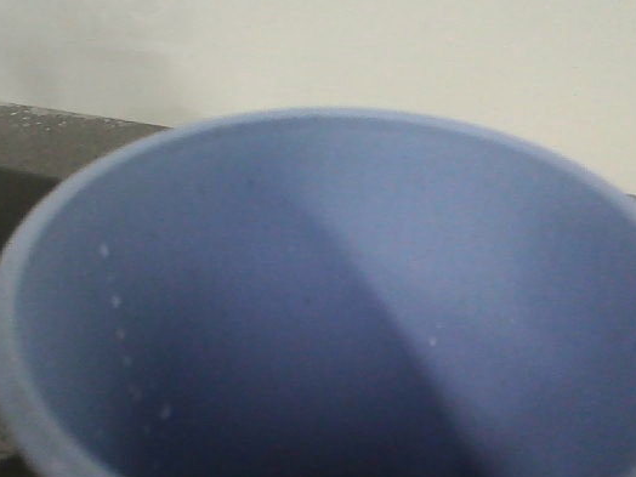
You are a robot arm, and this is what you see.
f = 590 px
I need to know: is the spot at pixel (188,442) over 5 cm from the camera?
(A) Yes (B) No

A

